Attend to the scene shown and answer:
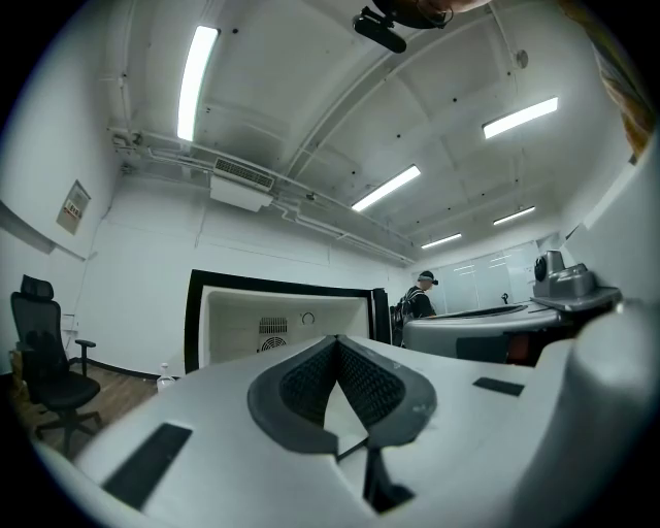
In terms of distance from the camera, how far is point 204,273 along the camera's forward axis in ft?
0.64

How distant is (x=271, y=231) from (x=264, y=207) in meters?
0.49

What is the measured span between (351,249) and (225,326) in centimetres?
375.3

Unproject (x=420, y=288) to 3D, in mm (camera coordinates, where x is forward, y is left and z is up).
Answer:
(1756, -1086, -318)

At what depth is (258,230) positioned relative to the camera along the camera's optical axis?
2583 millimetres

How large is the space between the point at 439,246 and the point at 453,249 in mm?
463

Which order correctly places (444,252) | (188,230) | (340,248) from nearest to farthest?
(188,230) → (340,248) → (444,252)

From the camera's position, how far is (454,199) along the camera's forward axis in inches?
126.22

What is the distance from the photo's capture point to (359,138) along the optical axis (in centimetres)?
197.3

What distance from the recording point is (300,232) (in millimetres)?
3135

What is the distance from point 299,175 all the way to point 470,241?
5.20m

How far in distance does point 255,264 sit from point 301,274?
88.5 cm

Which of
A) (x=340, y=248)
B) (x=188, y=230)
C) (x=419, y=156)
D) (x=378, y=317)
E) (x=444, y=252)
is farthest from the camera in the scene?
(x=444, y=252)

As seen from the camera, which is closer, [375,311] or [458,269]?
[375,311]

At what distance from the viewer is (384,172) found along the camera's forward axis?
261.6 cm

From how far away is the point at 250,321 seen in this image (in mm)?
390

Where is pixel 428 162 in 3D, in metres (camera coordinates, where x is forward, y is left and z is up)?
(2.296, -1.768, 1.838)

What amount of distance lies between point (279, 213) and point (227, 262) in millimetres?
1363

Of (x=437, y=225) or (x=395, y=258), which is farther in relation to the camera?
(x=395, y=258)

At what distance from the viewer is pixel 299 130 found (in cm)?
168.2

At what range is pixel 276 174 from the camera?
1854 millimetres

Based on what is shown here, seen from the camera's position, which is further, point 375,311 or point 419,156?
point 419,156

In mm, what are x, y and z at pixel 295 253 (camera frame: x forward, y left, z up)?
(2959, 706, 180)
